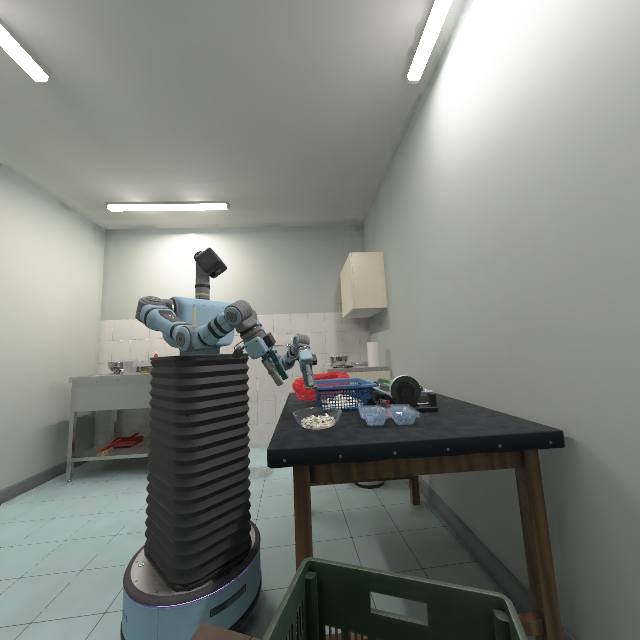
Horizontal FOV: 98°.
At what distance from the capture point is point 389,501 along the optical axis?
6.113ft

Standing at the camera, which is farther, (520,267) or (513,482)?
(513,482)

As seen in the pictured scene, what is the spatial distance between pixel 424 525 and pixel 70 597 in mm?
1741

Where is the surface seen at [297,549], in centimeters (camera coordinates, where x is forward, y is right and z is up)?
(79.3, -6.5, -66.0)

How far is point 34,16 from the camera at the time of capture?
1262 millimetres

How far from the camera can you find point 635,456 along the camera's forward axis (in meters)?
0.678

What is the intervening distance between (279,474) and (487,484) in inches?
65.98

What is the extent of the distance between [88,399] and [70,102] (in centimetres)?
225.0

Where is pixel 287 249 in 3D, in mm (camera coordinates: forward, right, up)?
(3388, -400, 867)

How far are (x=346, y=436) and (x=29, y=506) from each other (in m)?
2.674

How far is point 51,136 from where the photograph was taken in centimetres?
192.6

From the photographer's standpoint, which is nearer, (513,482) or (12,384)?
(513,482)

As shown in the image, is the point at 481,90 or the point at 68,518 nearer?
the point at 481,90

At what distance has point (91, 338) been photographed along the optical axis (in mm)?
3015

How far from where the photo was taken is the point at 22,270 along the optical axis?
2296 millimetres

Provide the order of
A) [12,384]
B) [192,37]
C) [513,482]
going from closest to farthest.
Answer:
[513,482]
[192,37]
[12,384]

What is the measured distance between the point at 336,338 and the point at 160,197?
233.7 centimetres

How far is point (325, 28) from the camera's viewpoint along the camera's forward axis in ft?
4.457

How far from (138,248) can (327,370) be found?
270.4 cm

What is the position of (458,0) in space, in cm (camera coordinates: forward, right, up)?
(127.2, 63.9, 147.5)

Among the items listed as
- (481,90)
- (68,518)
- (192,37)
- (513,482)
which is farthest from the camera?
(68,518)

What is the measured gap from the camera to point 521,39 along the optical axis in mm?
970

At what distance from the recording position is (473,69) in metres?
1.236
